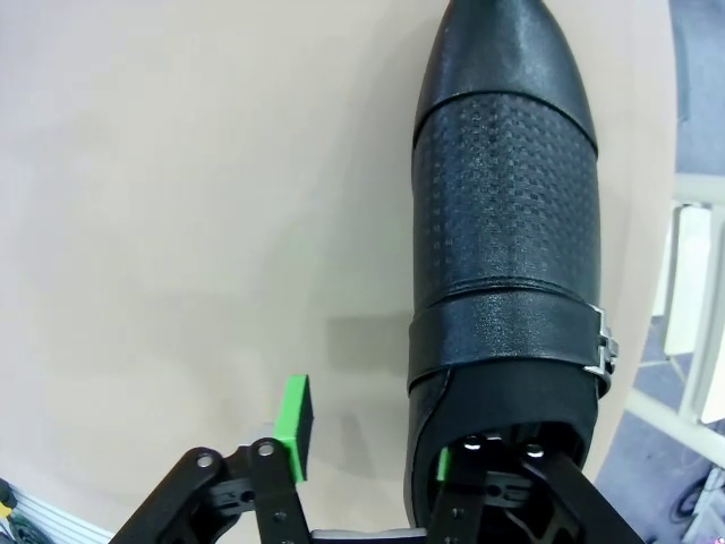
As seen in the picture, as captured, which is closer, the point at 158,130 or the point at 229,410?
the point at 158,130

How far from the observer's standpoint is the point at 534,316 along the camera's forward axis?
115mm

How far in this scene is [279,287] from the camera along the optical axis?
208 mm

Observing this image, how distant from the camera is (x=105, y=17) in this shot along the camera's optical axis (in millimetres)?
175

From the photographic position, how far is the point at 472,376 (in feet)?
0.380

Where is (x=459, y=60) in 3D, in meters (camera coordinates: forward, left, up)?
(0.143, -0.038, 0.086)

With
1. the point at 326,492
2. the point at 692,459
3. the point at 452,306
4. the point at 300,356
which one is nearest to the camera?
the point at 452,306

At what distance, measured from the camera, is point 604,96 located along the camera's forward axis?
17.0 cm

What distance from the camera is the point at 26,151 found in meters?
0.198

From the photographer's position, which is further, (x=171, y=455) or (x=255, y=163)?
(x=171, y=455)

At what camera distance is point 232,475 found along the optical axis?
3.68 inches

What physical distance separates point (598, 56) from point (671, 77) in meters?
0.051

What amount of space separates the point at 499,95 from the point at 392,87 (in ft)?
0.199

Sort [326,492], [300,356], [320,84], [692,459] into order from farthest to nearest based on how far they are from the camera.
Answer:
[692,459]
[326,492]
[300,356]
[320,84]

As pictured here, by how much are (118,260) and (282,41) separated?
0.498ft

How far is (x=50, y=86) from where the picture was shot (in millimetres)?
187

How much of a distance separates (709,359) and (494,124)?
0.569m

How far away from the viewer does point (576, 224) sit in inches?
5.15

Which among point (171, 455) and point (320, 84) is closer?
point (320, 84)

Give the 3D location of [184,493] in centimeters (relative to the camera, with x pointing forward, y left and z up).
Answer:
(8.3, 4.3, -5.1)

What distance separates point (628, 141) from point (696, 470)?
1.924m

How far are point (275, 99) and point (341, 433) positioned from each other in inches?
7.28

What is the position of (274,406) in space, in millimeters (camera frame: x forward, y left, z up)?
(227, 51, -73)
